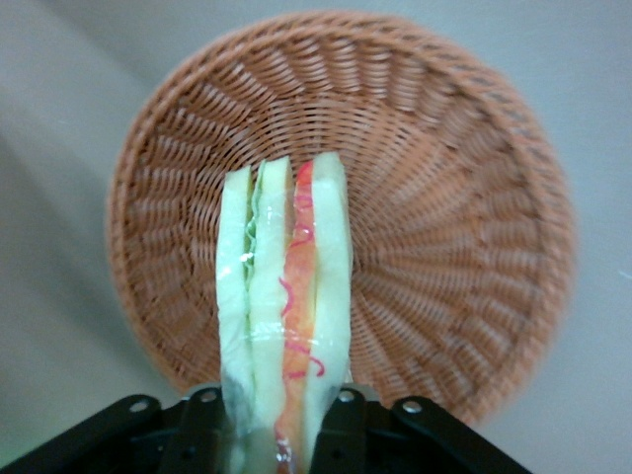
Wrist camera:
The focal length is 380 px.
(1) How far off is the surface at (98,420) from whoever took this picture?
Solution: 10.5cm
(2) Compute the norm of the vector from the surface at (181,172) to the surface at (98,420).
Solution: 19.6cm
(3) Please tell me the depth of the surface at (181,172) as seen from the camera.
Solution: 27.0cm
